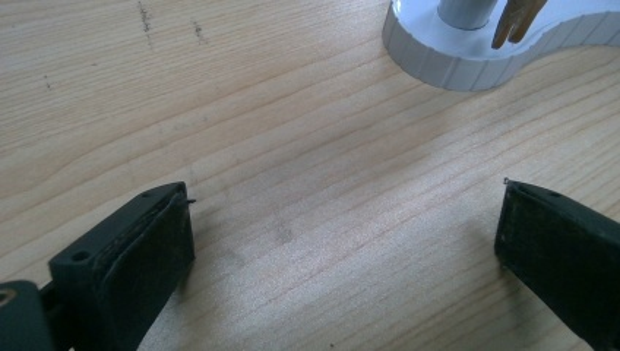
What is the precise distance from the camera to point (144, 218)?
65mm

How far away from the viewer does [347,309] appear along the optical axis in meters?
0.09

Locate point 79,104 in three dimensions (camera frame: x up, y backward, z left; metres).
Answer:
(0.027, -0.119, 0.087)

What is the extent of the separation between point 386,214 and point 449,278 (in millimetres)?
25

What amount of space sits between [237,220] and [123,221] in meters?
0.04

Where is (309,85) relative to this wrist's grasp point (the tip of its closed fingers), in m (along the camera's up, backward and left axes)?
(0.042, -0.009, 0.010)

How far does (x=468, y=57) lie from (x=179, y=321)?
124mm

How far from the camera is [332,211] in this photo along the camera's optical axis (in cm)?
10.0

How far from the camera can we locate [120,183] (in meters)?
0.10

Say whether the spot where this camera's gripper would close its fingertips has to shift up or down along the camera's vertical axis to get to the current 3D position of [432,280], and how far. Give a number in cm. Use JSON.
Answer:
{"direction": "down", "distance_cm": 2.2}

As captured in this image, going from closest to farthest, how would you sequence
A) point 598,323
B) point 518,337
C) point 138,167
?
point 598,323 < point 518,337 < point 138,167

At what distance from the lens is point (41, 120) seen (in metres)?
0.12

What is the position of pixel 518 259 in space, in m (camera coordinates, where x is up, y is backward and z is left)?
(-0.021, -0.078, -0.052)

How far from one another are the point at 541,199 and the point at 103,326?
9.2cm

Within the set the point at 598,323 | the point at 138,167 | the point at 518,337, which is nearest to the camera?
the point at 598,323

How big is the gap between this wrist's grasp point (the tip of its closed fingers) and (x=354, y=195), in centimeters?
1.2

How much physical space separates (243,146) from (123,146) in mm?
42

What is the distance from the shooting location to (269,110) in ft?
0.39

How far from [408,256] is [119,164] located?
99mm

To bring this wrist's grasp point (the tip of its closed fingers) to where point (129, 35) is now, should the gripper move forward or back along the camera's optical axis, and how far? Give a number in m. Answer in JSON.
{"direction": "forward", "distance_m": 0.022}

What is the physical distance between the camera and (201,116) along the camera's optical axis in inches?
4.59

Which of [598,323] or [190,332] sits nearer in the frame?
[598,323]

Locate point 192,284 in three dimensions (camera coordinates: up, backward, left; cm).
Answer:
(-3.1, -9.0, 3.4)

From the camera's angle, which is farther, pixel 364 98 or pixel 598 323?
pixel 364 98

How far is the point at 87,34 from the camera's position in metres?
0.14

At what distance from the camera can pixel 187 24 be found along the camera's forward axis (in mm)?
139

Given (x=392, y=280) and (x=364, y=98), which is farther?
(x=364, y=98)
